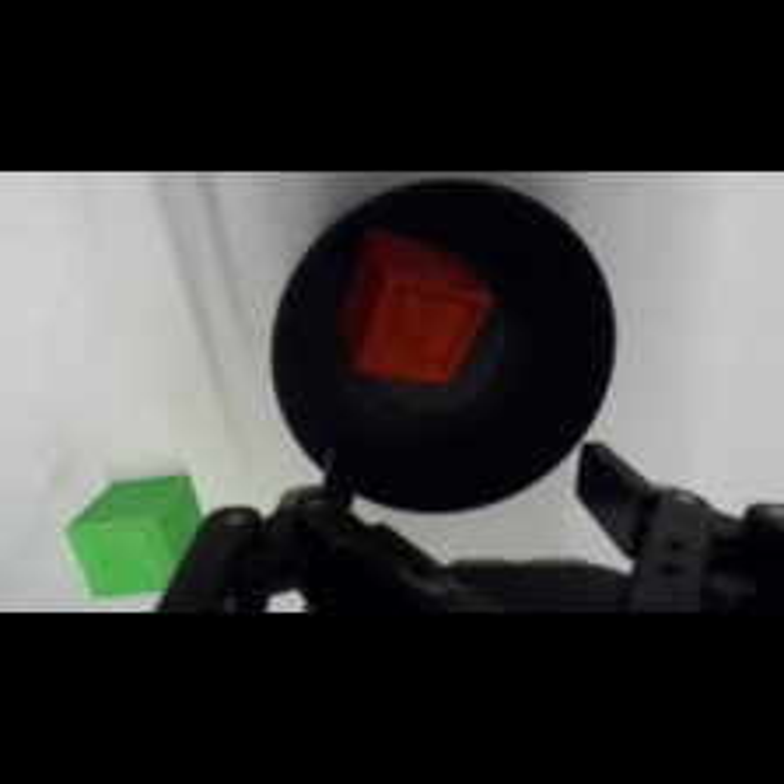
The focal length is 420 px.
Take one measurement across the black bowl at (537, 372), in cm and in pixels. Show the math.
Physical span ~ 17.3 cm
Edge pixels: (274, 348), (614, 348)
Span in the image = 614 - 274 = 340 px
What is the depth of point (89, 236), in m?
0.248
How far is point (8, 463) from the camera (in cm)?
29.4
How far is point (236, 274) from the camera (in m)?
0.257
